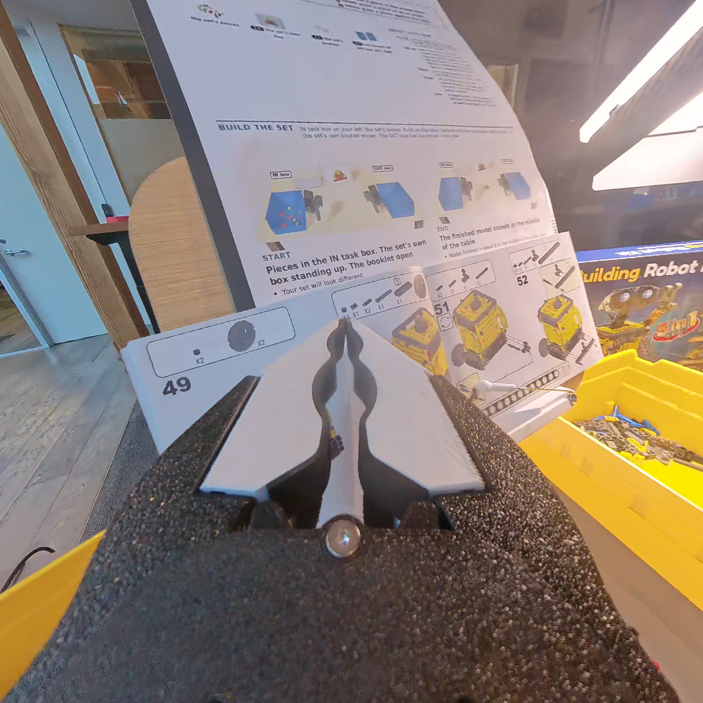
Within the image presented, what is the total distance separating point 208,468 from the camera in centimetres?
6.8

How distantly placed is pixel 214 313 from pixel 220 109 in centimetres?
11.7

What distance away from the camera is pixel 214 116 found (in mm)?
164

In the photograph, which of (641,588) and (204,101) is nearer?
(204,101)

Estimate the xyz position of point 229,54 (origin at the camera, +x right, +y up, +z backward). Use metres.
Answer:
(-0.074, 0.179, -0.178)

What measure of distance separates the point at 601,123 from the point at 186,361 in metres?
0.569

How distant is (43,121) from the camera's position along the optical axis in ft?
5.003

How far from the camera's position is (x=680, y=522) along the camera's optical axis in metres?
0.235

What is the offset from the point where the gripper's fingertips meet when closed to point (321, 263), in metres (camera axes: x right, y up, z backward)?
(-0.018, 0.039, -0.027)

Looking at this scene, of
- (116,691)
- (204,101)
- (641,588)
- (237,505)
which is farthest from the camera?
(641,588)

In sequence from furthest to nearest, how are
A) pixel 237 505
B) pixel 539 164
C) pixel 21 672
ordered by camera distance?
pixel 539 164
pixel 21 672
pixel 237 505

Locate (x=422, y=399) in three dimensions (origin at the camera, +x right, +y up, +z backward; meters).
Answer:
(0.021, -0.014, -0.087)

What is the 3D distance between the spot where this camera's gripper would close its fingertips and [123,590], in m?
0.123

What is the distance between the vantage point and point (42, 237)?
8.694 ft

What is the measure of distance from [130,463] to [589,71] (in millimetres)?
1918

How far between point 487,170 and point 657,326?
0.414 m

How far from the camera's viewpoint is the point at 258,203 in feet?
0.552

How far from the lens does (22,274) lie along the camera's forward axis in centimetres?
270.9

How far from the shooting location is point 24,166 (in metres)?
1.539

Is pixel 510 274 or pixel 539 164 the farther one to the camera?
pixel 539 164

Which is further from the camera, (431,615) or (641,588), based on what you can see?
(641,588)

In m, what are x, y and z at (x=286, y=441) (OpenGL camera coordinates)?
(-0.016, -0.023, -0.074)

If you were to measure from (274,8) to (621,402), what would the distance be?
0.599 metres

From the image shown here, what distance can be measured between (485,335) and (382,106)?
184mm

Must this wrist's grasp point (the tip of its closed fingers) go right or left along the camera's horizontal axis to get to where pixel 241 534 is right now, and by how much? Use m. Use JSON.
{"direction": "left", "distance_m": 0.020}

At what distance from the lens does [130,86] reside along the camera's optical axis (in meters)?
2.588

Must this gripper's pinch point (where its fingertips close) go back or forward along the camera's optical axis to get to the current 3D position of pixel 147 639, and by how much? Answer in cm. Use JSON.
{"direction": "back", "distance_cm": 11.2}
